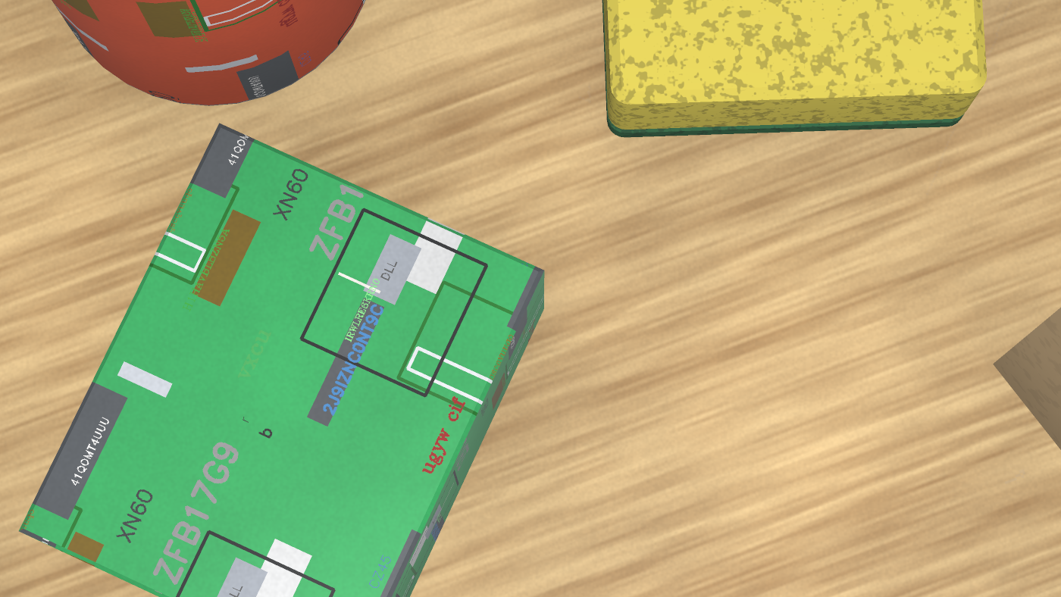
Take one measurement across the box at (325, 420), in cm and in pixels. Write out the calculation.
Physical size ≈ 7.1 cm
Edge pixels: (120, 325), (461, 484)
Apparent size = √((461 − 120)² + (484 − 325)²) = 376 px
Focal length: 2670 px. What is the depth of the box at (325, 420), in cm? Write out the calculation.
Distance from the camera = focal length × physical size ÷ apparent size = 2670 × 7.1 ÷ 376 = 50.4 cm
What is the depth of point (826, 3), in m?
0.510
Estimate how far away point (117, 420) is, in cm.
48.2
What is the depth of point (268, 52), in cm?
50.7
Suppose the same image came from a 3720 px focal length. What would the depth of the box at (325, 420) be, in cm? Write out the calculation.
Distance from the camera = focal length × physical size ÷ apparent size = 3720 × 7.1 ÷ 376 = 70.2 cm
